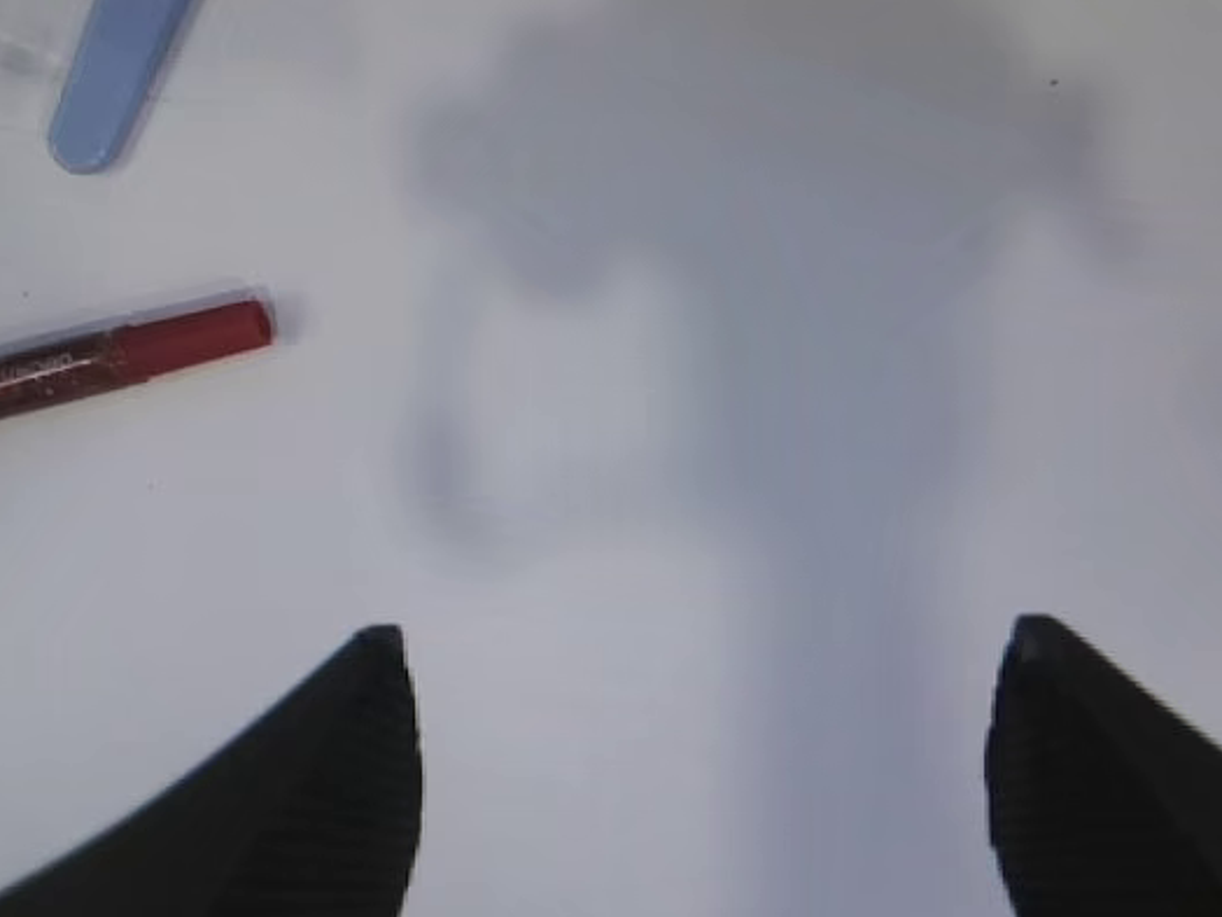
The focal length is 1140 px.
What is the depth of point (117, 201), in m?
0.271
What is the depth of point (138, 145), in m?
0.270
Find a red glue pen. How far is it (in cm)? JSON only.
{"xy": [115, 355], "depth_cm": 26.4}
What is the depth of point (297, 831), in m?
0.087
